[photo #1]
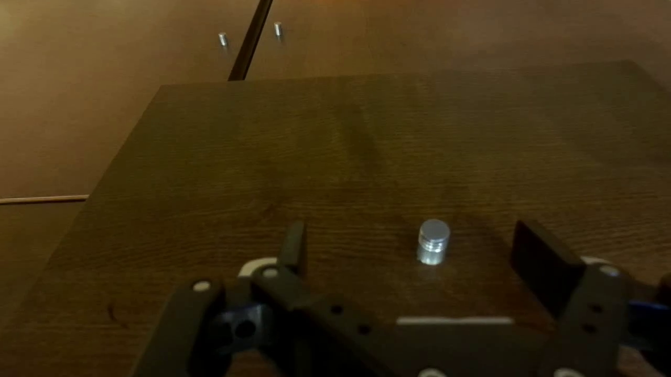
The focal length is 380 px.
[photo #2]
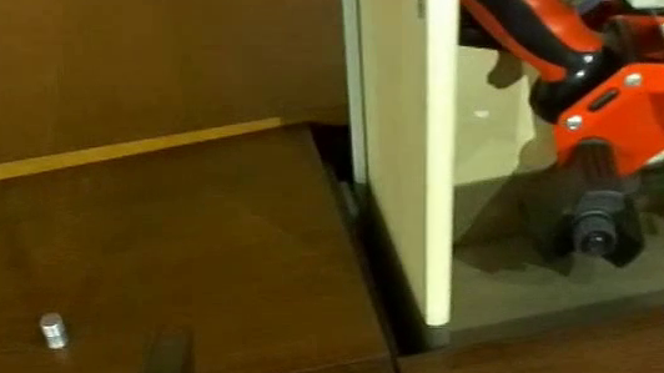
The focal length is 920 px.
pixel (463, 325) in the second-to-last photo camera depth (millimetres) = 96
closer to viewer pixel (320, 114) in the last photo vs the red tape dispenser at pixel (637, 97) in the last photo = red tape dispenser at pixel (637, 97) in the last photo
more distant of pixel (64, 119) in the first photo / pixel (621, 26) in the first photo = pixel (621, 26) in the first photo
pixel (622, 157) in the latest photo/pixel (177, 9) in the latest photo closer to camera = pixel (622, 157) in the latest photo
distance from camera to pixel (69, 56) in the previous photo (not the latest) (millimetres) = 636
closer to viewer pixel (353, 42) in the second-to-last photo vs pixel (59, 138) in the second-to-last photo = pixel (59, 138) in the second-to-last photo
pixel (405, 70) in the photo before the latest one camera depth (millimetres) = 528
